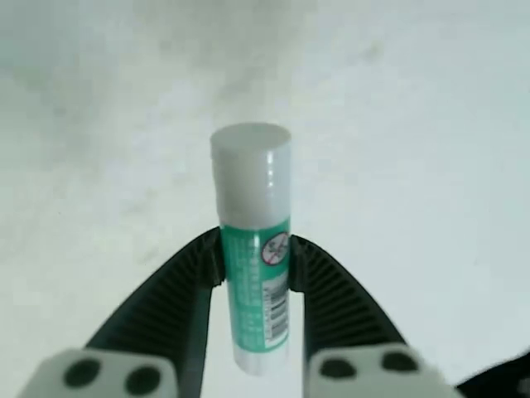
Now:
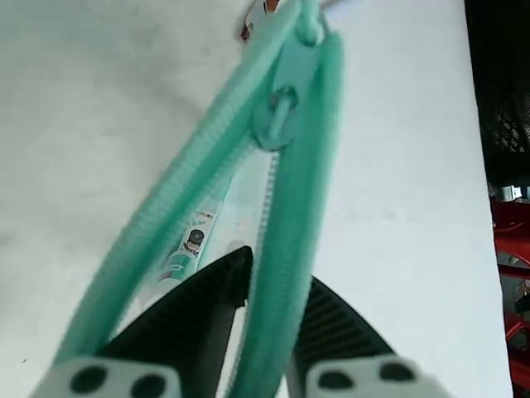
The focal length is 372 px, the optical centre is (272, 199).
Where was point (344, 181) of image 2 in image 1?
out of view
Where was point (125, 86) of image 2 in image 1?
out of view
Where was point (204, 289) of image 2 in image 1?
on the gripper
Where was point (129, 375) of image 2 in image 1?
on the gripper
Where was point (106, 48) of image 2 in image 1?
out of view
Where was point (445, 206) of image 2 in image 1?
out of view
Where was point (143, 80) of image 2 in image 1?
out of view
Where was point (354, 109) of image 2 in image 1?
out of view
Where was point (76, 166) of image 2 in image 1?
out of view
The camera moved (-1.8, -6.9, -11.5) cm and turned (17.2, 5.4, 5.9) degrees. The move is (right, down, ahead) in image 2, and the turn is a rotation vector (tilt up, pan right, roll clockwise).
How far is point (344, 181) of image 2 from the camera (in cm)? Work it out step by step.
In image 1: out of view, so can't triangulate
Estimated depth ≈ 32.8 cm
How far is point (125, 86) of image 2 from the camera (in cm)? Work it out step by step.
In image 1: out of view, so can't triangulate
Estimated depth ≈ 24.3 cm
